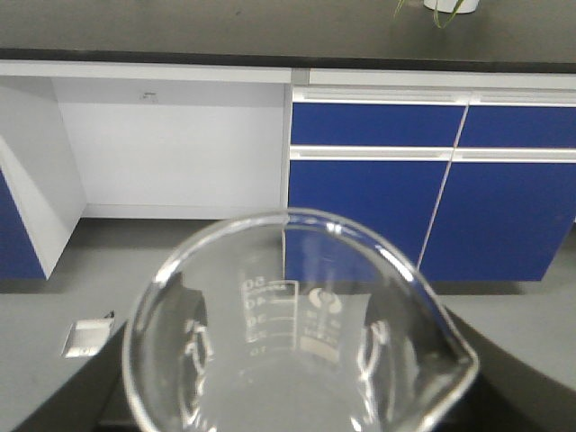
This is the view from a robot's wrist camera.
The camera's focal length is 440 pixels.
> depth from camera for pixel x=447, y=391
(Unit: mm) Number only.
78
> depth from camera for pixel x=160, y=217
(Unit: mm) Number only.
1611
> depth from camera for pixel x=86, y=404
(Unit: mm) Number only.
72
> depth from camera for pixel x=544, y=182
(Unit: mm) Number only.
1133
